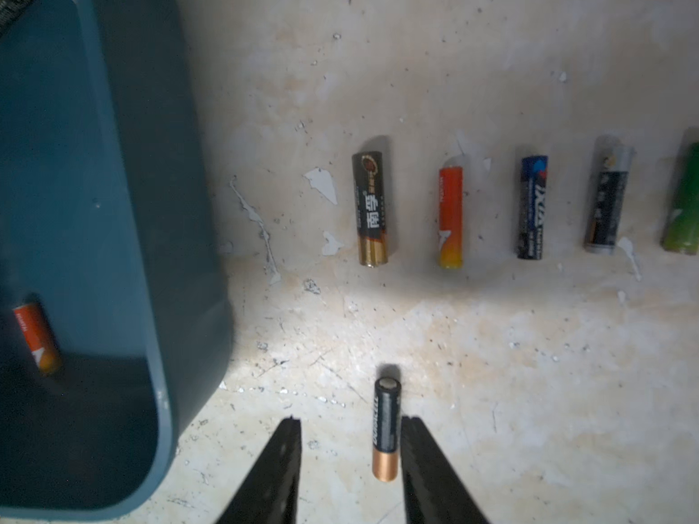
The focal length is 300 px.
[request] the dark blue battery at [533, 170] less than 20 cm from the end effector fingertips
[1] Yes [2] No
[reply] 1
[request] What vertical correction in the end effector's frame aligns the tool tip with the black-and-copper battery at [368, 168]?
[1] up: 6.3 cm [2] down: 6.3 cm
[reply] 1
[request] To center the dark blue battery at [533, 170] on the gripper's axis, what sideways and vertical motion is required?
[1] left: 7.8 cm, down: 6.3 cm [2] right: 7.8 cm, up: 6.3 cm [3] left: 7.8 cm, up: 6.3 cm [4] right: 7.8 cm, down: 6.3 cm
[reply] 2
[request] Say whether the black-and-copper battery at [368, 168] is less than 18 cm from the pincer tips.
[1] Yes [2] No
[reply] 1
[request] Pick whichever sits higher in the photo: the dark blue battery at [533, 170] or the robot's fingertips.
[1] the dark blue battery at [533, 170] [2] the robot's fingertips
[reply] 1
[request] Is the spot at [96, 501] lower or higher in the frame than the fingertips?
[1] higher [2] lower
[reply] 2
